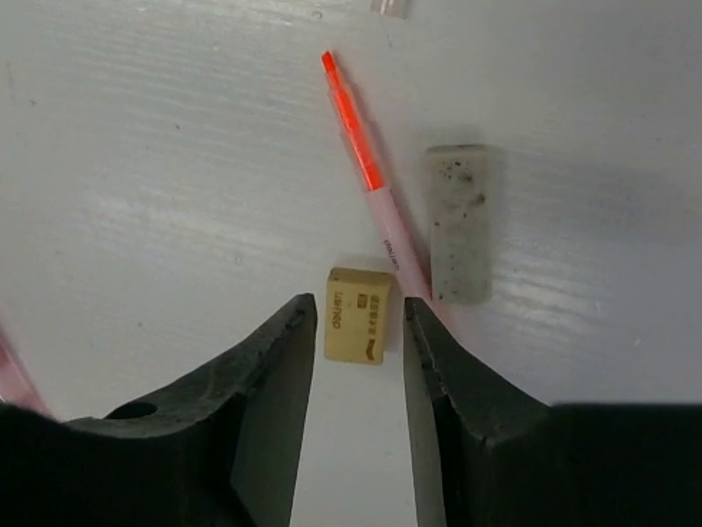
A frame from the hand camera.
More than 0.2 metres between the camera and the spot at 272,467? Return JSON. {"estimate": false}
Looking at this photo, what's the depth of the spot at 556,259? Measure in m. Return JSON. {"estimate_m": 0.193}
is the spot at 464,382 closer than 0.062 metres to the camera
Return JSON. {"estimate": false}
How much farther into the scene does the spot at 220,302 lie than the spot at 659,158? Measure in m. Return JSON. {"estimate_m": 0.043}
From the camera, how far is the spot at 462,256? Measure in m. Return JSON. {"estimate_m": 0.189}
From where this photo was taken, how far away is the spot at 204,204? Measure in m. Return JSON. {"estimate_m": 0.202}
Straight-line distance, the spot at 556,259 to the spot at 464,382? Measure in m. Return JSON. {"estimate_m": 0.120}
